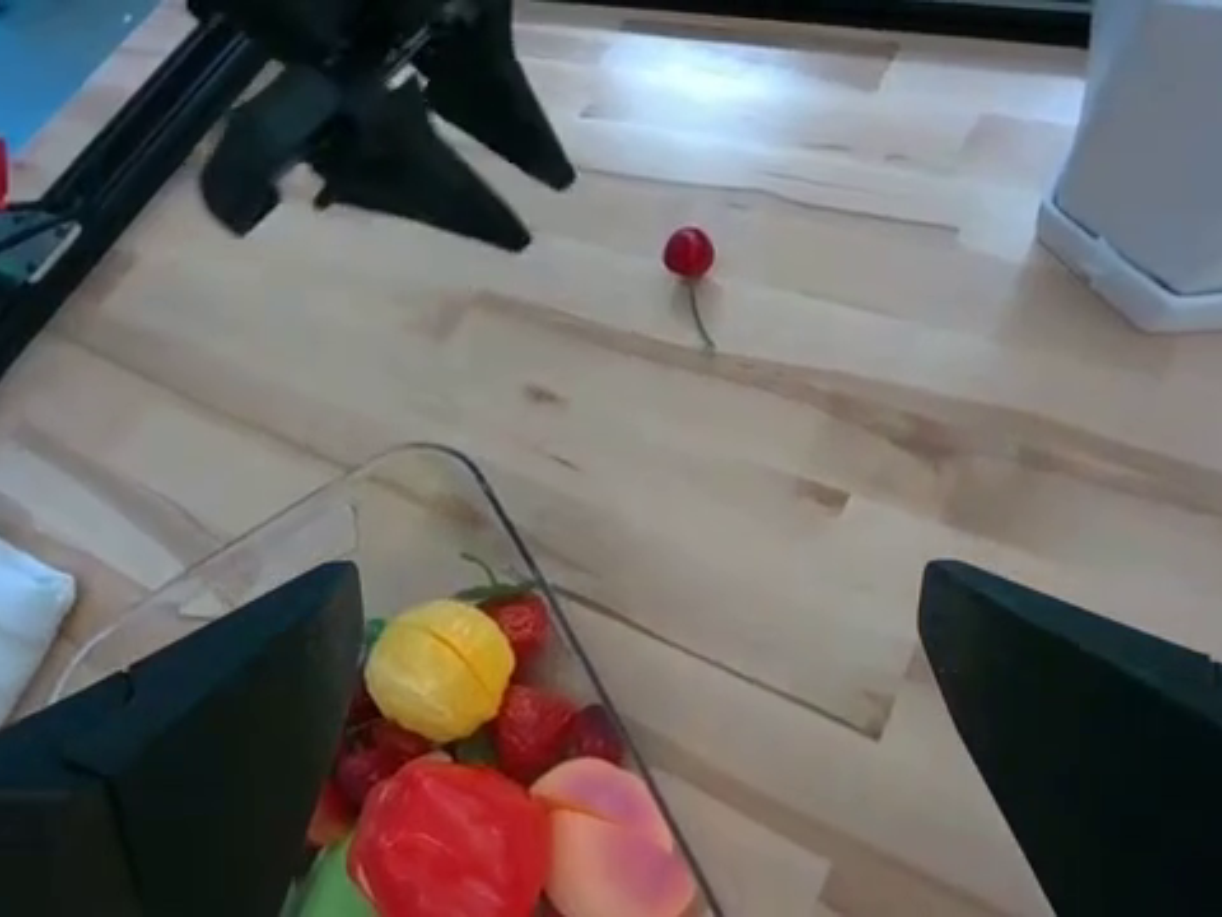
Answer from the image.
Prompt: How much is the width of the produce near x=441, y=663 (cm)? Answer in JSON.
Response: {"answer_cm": 4.7}

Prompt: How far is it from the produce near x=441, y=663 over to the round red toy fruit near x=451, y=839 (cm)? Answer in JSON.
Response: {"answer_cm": 6.0}

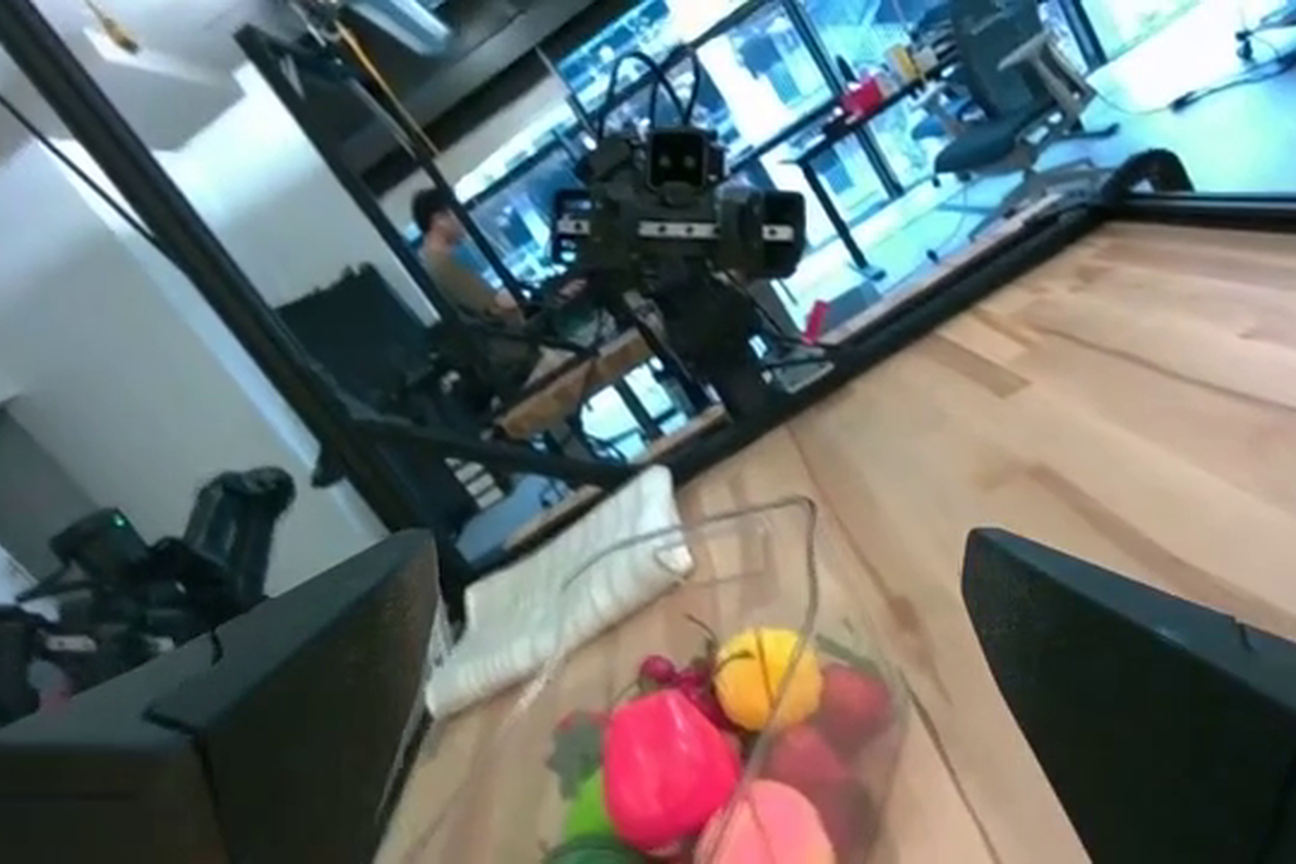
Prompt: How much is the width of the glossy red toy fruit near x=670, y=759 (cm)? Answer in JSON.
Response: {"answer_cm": 5.4}

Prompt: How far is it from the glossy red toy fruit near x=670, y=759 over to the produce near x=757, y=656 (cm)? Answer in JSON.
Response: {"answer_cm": 6.3}

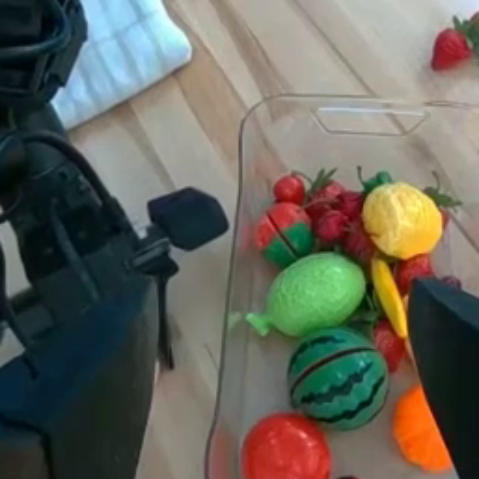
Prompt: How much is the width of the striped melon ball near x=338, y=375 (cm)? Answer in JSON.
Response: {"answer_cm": 6.0}

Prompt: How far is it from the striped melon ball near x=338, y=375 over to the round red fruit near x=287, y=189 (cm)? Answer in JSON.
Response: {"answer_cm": 15.0}

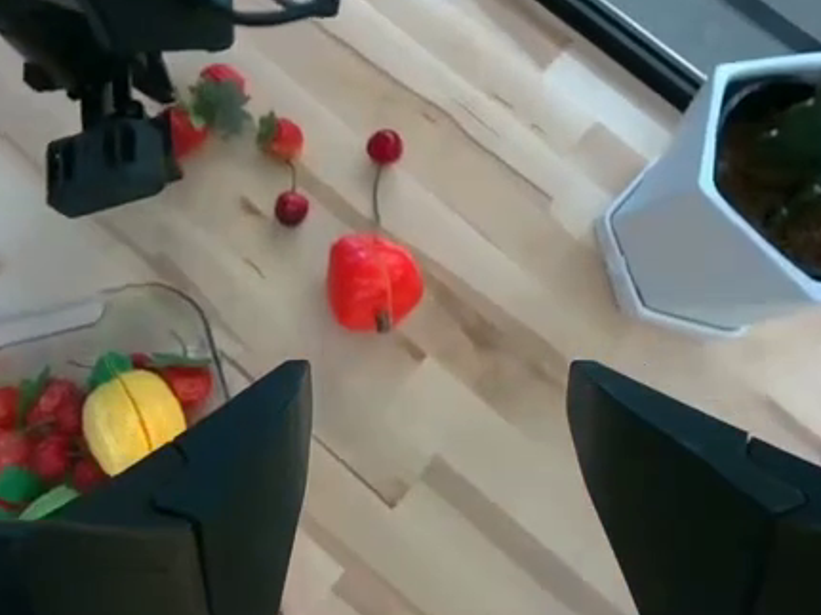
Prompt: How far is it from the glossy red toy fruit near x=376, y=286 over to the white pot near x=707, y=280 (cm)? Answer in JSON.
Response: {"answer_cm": 18.4}

